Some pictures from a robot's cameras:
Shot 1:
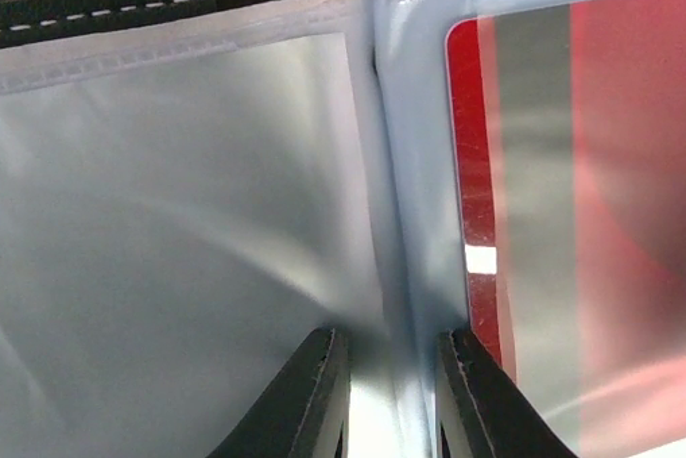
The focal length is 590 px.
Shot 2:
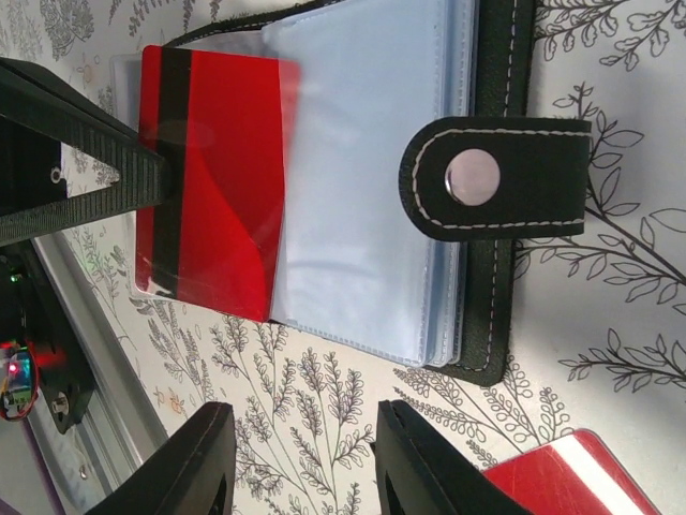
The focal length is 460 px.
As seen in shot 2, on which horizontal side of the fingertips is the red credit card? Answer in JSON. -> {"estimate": "left"}
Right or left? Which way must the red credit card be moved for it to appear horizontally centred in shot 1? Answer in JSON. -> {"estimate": "left"}
